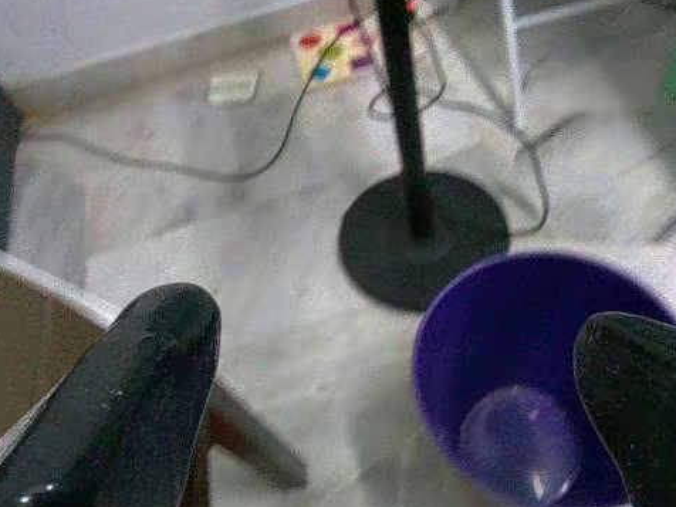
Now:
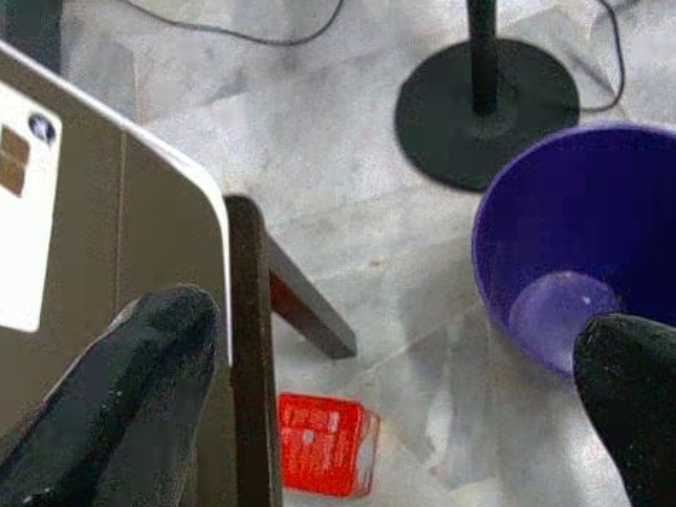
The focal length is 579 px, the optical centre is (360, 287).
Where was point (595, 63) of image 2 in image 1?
[520, 190]
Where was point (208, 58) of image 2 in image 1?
[159, 193]
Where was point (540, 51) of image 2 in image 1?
[468, 182]
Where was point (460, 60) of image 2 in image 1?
[395, 192]
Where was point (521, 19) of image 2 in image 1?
[450, 154]
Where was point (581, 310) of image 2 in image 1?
[528, 426]
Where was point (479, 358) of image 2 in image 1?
[432, 481]
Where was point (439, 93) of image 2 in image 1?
[379, 221]
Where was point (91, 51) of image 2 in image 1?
[43, 189]
